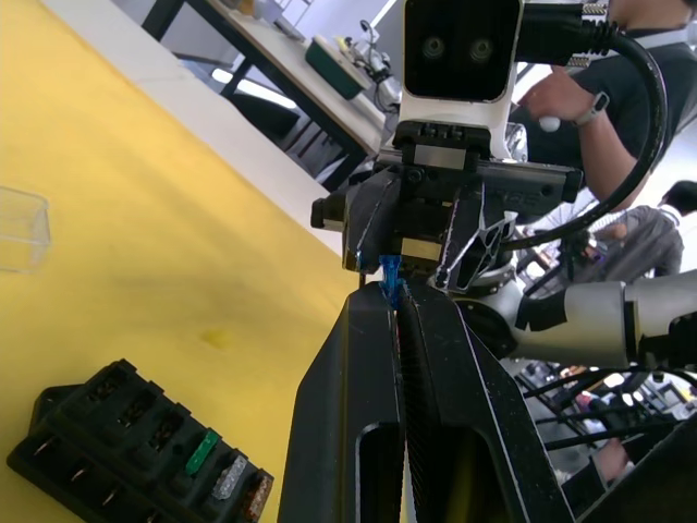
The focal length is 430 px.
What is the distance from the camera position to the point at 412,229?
0.164 metres

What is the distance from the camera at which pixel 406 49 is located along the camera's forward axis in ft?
0.509

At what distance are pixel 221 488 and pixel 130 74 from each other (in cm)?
50.3

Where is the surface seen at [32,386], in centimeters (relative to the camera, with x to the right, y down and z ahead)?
(-13.5, 5.3, 18.0)

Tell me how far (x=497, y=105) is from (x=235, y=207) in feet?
0.993

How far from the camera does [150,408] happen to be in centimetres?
17.3

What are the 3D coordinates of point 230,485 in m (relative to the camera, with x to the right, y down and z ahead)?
(-0.046, 0.088, 0.166)

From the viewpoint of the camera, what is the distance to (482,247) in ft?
0.500

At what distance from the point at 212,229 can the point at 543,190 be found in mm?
271

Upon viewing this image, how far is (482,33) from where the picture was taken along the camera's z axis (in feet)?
0.469

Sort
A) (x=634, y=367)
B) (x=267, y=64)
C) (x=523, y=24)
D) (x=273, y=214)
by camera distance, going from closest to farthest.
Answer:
(x=523, y=24)
(x=634, y=367)
(x=273, y=214)
(x=267, y=64)

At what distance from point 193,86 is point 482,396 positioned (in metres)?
0.663

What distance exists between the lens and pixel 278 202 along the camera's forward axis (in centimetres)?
52.8

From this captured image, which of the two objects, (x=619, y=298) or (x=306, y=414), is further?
(x=619, y=298)

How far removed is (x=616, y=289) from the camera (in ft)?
1.057

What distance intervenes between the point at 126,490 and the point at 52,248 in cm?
14.1

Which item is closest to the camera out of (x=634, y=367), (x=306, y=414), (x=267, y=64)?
(x=306, y=414)

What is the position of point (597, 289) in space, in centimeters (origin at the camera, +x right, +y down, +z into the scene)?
(19.3, 2.2, 33.0)

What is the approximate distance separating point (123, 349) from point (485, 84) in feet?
0.682

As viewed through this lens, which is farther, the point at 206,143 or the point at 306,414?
the point at 206,143

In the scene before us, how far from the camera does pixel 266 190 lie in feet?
1.732

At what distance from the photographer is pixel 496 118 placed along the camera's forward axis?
0.552 feet

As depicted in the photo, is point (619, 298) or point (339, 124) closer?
point (619, 298)
